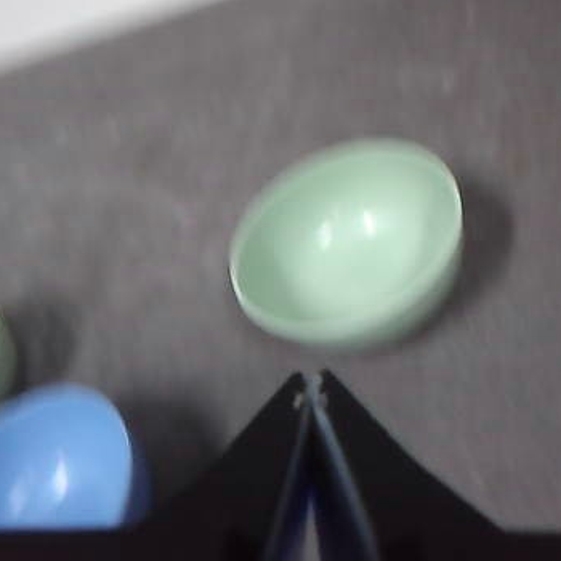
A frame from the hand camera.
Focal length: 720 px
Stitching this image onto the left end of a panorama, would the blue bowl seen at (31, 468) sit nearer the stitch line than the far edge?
no
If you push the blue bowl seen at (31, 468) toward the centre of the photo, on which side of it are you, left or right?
left
